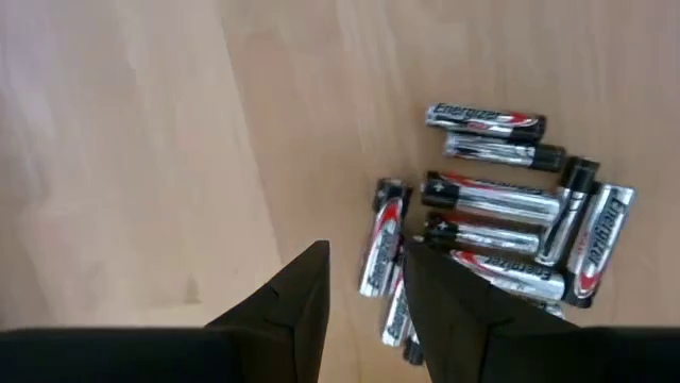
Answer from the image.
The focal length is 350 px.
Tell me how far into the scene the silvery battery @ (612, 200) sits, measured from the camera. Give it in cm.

12.1 centimeters

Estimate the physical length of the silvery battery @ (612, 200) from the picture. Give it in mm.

47 millimeters

